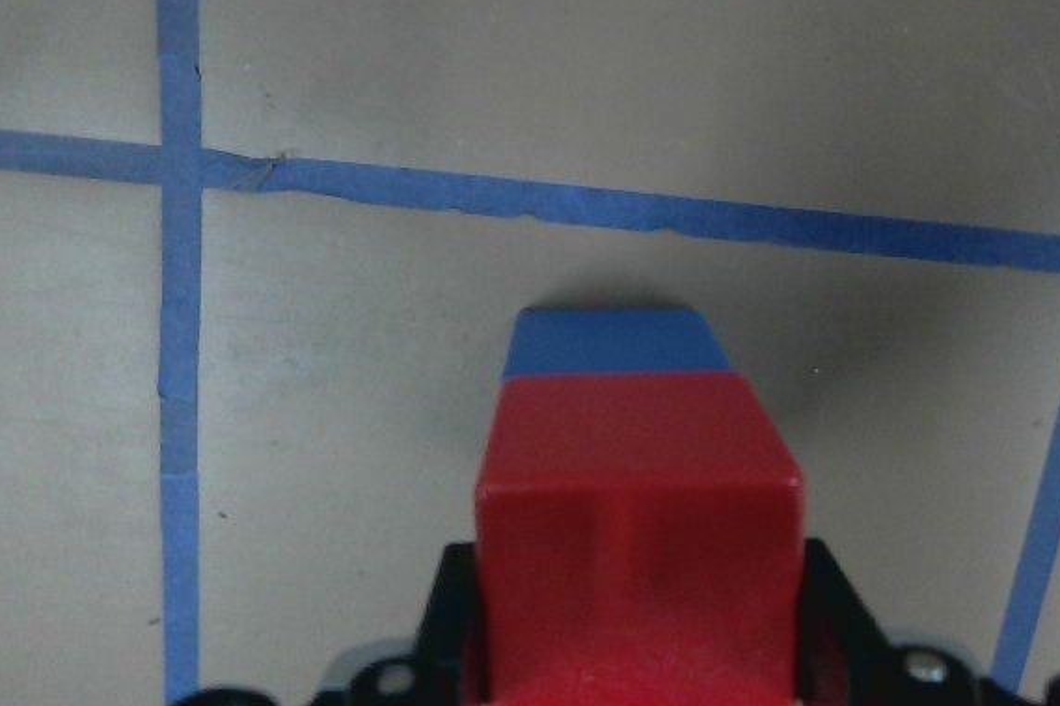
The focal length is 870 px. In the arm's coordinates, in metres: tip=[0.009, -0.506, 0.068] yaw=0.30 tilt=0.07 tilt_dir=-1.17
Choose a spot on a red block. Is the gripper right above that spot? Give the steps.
Red block: at (638, 522)
Spot straight below the gripper: (632, 589)
Error right in the image ≈ -0.001 m
Error up in the image ≈ 0.025 m
Image right, in the arm's axes = (cos(yaw), sin(yaw)) = (cos(0.30), sin(0.30)) = (0.955, 0.296)
Image up, in the arm's axes = (-sin(yaw), cos(yaw)) = (-0.296, 0.955)
Move = error right × image right + error up × image up = -0.001 × (0.955, 0.296) + 0.025 × (-0.296, 0.955) = (-0.008, 0.024) m
New position = tip + move = (0.009, -0.506) + (-0.008, 0.024) = (0.001, -0.482) m
Length of the move = √((-0.008)² + 0.024²) = 0.025 m
Lined up (within 0.02 m)? 0.025 ≥ 0.02, so no
